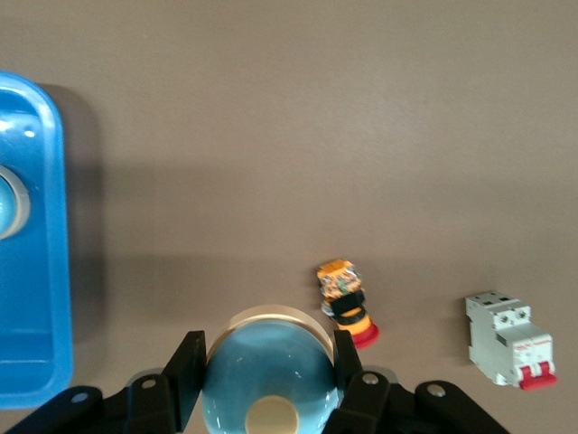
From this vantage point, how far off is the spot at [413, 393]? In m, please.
0.112 metres

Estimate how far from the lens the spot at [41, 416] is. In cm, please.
9.7 centimetres

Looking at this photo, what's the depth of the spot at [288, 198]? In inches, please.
12.3 inches

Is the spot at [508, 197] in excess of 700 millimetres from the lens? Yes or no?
no

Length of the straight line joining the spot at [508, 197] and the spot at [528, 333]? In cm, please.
12.6 centimetres

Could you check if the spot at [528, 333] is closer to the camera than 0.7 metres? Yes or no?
yes

